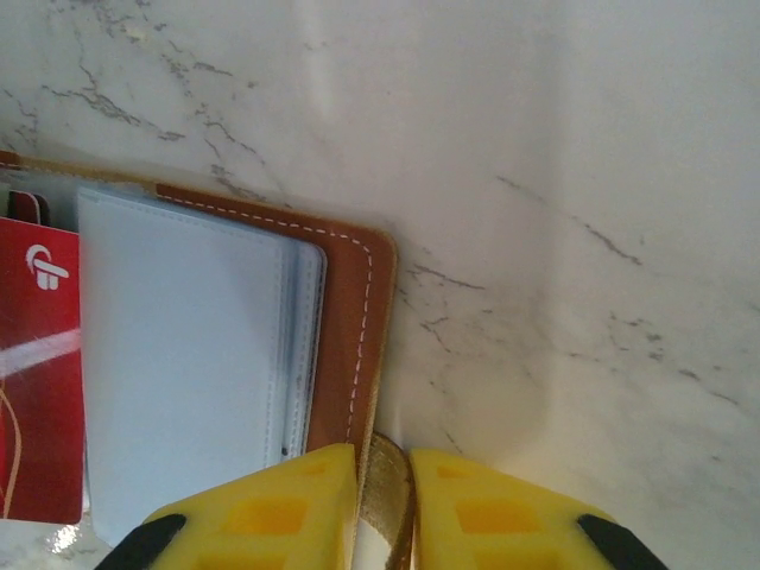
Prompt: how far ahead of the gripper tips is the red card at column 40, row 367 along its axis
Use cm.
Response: ~2.6 centimeters

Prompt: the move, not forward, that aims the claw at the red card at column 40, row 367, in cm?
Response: left 8.6 centimeters; up 0.6 centimeters

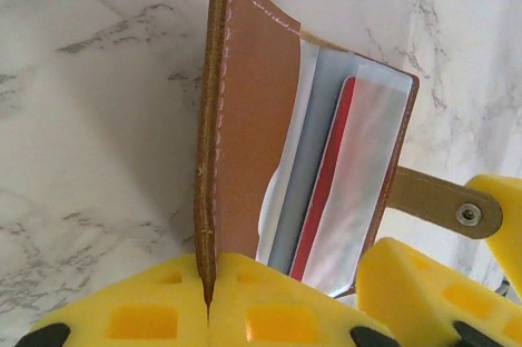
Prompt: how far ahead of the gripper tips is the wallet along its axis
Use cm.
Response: ~5.5 centimeters

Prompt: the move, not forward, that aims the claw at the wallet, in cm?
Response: right 2.9 centimeters; up 1.1 centimeters

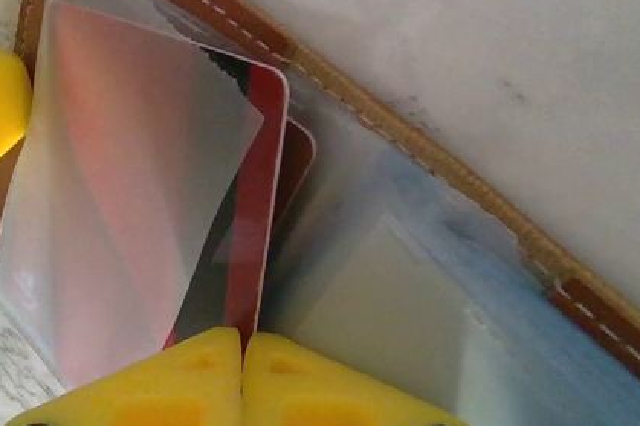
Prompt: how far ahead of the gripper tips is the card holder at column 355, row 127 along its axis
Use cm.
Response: ~0.5 centimeters

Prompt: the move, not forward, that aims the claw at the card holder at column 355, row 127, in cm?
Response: right 1.5 centimeters; up 3.8 centimeters

